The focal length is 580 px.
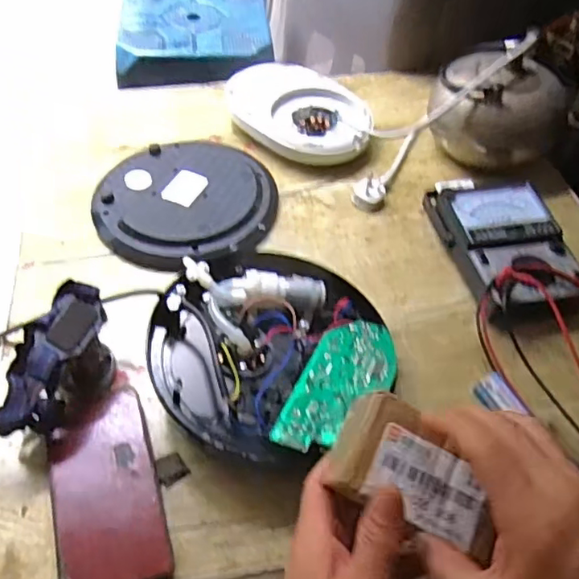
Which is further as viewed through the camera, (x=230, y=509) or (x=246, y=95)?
(x=246, y=95)

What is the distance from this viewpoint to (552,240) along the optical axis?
0.616 m

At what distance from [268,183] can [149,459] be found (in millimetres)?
359

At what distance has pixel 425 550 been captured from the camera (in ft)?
1.097

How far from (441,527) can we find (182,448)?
244 mm

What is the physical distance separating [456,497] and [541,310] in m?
0.285

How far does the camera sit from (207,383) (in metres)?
0.514

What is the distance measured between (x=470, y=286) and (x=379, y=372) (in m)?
0.172

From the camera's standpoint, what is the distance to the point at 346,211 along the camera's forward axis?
0.692 metres

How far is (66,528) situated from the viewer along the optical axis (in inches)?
17.25

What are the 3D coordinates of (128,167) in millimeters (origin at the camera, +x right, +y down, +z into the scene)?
(-198, -150, 709)

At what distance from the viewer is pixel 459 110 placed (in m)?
0.693

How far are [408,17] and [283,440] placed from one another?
2.351 feet

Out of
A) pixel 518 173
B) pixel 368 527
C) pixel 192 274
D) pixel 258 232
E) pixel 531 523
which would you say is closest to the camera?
pixel 531 523

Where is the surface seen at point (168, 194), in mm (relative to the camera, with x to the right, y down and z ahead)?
(-141, -111, 671)

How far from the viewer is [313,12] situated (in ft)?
3.714

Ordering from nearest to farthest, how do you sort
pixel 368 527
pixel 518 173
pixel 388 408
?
pixel 368 527, pixel 388 408, pixel 518 173

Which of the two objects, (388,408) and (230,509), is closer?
(388,408)

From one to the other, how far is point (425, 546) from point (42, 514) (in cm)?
30.9

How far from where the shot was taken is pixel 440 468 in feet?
1.175

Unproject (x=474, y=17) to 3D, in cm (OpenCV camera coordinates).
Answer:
(28.1, -41.2, 87.5)

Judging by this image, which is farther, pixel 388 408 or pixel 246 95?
pixel 246 95

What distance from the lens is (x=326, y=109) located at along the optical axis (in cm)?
77.7
